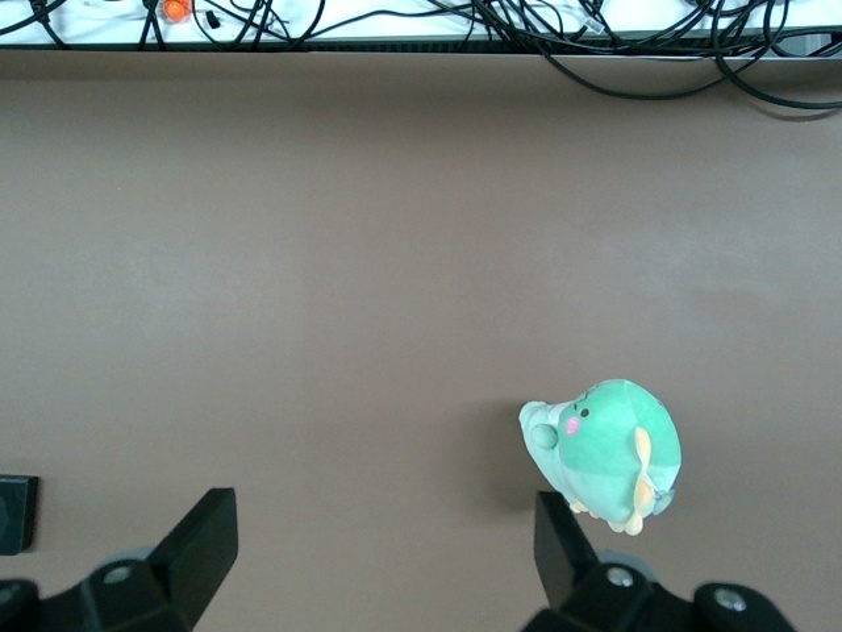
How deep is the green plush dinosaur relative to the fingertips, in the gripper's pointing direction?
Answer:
Approximately 25.3 centimetres
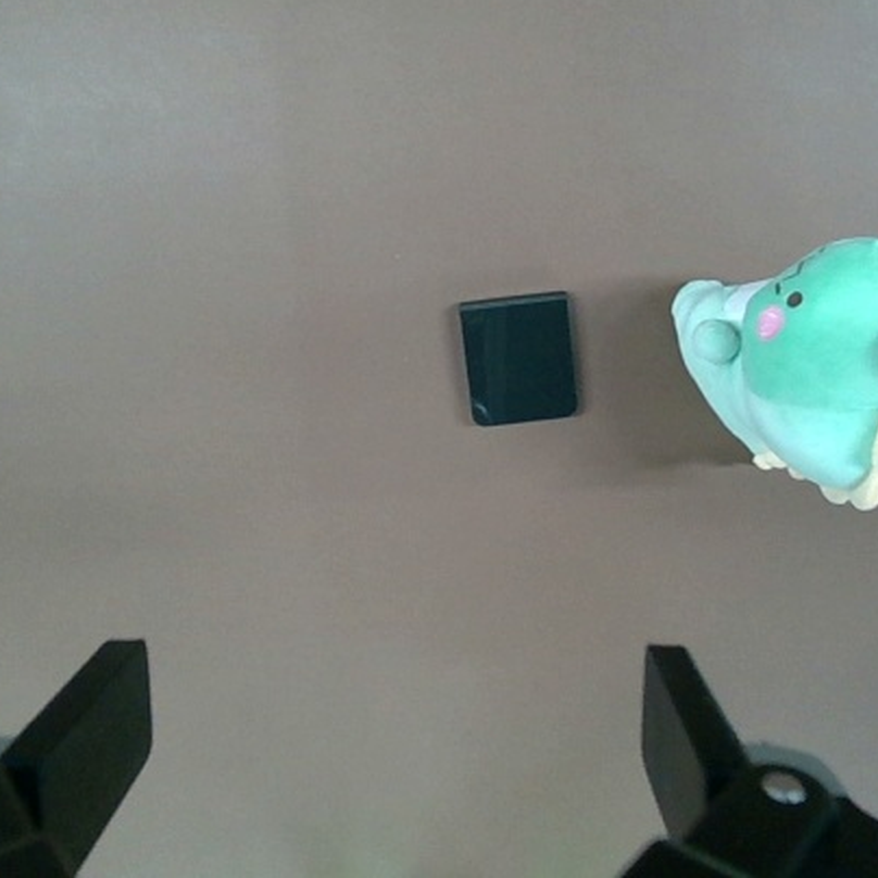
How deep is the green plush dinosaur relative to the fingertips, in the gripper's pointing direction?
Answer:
Approximately 22.6 centimetres
